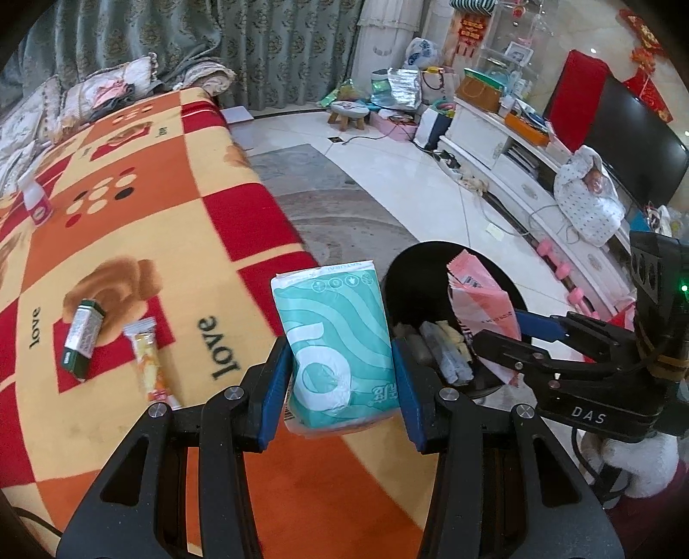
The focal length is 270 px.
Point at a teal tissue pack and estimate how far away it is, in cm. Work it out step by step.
Location: (331, 311)
Endpoints: (293, 353), (390, 342)
Span in the image = √((390 − 293)² + (353 − 342)²) = 98 px
Physical span ≈ 4.2 cm
Distance = focal length × physical span ÷ span in the image = 270 × 4.2 ÷ 98 = 11.6 cm
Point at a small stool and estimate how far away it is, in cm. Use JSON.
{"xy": [348, 111], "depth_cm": 153.0}
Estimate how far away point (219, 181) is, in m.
0.324
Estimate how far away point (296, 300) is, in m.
0.114
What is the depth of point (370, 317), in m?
0.114
